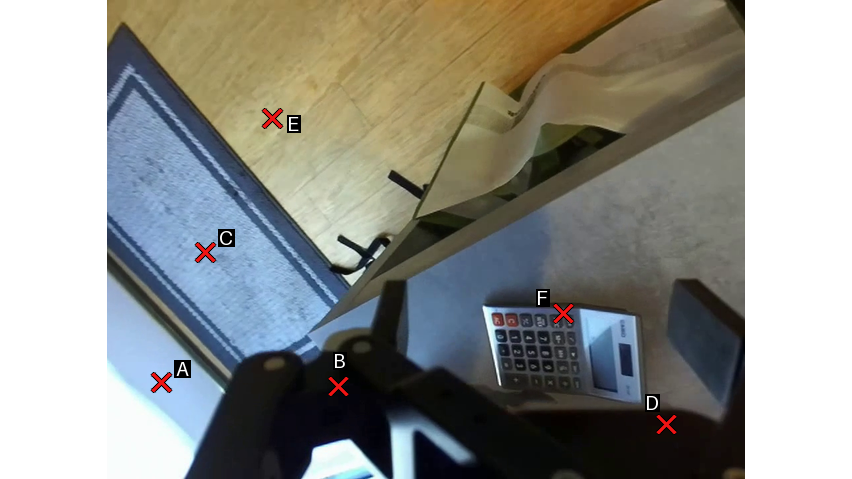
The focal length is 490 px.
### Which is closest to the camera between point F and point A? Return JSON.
{"estimate": "point F"}

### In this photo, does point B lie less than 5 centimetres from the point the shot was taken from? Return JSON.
{"estimate": false}

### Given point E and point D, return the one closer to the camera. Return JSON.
{"estimate": "point D"}

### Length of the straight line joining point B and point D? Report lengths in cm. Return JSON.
{"estimate_cm": 6.9}

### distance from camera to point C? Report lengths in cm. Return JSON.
{"estimate_cm": 172.0}

